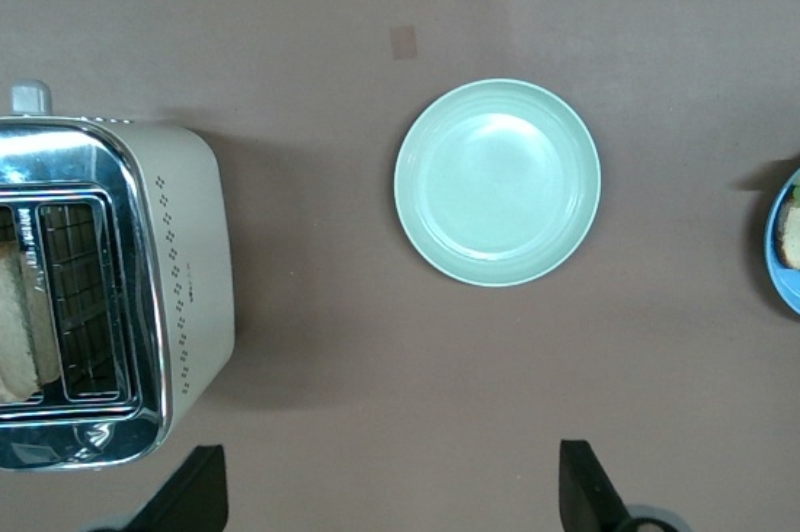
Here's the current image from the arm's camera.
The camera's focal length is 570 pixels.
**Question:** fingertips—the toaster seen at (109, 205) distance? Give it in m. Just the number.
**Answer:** 0.300

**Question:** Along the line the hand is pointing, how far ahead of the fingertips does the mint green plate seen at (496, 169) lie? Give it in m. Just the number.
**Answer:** 0.401

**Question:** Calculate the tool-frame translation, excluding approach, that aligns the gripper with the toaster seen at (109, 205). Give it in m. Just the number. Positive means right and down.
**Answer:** -0.203, -0.068

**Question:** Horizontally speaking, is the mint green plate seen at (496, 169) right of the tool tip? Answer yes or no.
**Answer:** yes

